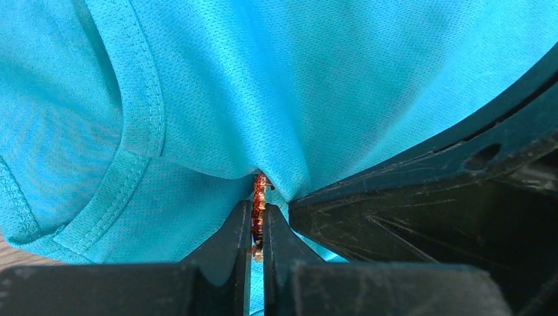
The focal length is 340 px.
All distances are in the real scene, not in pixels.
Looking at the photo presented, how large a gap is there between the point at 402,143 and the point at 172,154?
0.394ft

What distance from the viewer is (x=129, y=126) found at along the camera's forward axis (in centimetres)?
13.2

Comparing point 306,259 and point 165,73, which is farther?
point 165,73

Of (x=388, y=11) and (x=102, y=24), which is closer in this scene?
(x=102, y=24)

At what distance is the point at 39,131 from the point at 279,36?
111mm

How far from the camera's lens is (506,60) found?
202 mm

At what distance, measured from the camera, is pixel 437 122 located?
0.629 ft

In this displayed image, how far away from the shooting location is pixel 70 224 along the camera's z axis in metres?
0.14

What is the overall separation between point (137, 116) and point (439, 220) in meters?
0.11

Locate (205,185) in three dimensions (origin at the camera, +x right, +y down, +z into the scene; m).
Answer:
(-0.034, 0.013, 0.153)

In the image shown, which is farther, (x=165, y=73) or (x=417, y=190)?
(x=165, y=73)

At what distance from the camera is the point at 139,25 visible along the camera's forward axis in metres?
0.13

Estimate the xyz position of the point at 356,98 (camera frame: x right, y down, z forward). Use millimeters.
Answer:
(39, -30, 175)

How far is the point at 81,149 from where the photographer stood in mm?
137

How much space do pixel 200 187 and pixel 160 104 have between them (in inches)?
1.64

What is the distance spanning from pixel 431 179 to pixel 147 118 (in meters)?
0.10

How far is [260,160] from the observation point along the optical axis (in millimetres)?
137

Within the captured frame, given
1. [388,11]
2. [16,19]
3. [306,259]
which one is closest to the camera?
[306,259]

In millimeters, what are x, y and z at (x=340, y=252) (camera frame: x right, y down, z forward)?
(24, 37, 134)

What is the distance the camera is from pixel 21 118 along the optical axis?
0.13 meters

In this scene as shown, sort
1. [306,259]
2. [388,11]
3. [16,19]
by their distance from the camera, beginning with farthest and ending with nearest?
[388,11]
[16,19]
[306,259]

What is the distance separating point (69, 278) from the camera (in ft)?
0.10

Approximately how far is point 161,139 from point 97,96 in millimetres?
31
